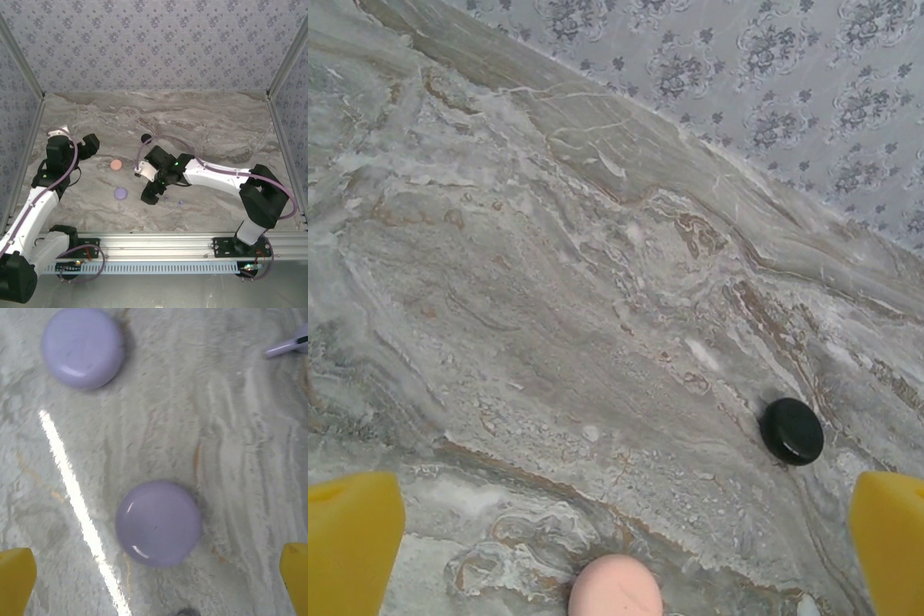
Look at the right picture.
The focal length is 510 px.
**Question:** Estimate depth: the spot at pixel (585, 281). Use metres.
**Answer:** About 0.365 m.

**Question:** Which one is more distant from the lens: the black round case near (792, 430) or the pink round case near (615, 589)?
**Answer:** The black round case, it's more distant.

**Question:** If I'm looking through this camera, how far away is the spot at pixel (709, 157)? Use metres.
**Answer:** Somewhere near 0.513 m.

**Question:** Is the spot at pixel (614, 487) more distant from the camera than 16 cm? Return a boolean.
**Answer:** true

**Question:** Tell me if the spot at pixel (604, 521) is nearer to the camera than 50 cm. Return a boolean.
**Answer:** true

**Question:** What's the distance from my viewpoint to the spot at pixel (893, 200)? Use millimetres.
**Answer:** Roughly 583 mm.

